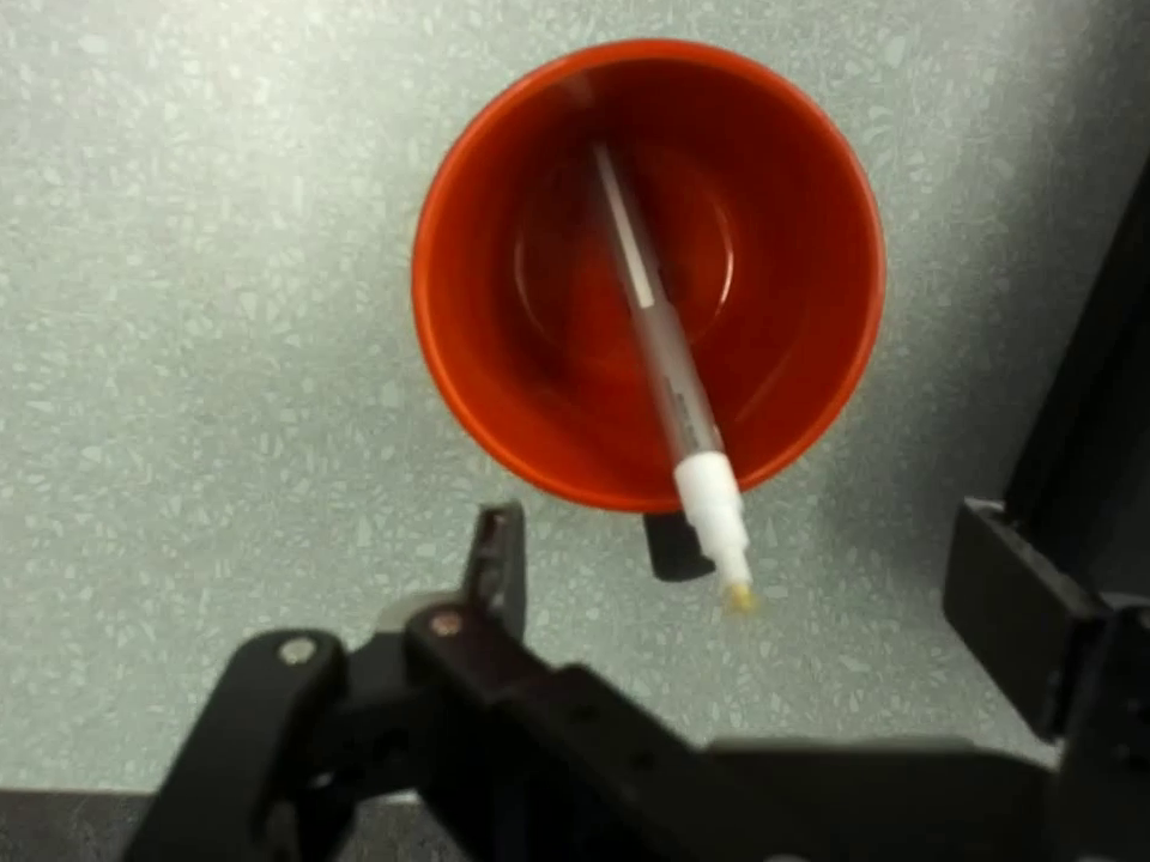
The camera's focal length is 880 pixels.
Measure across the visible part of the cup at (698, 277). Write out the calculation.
Real span ≈ 8.7 cm
Endpoints: (411, 277), (884, 277)
Span in the image = 884 − 411 = 473 px
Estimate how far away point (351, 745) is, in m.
0.11
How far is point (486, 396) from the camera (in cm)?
18.1
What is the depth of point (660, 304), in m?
0.19
